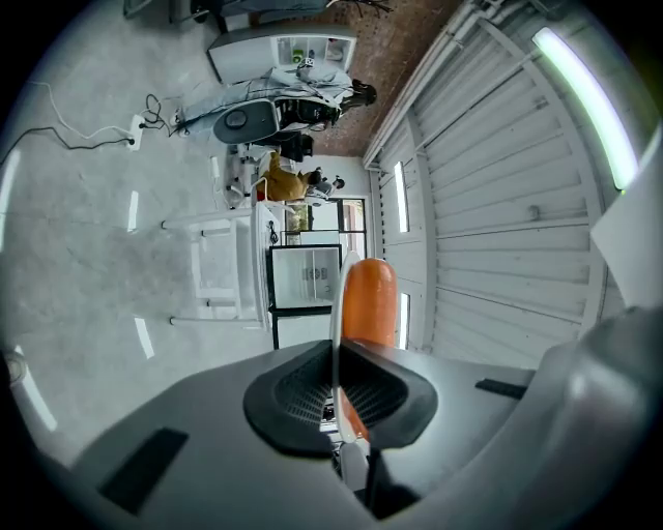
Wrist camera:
Which one is more distant from the lens: the food at (369, 300) or the point at (272, 184)?

The point at (272, 184).

What is the direct line distance between the point at (236, 261) and the food at (369, 300) in meters?

About 1.02 m apart.

Depth of the point at (236, 261) from the viewer in meters?

The camera is 0.91 m from the point at (236, 261).

I'd like to know the distance between the point at (222, 307) and the point at (432, 204). Give it in meters.

The distance is about 2.99 m.

Checking: how far is the point at (377, 139) from my camera right now in meters?

Looks like 2.61 m.

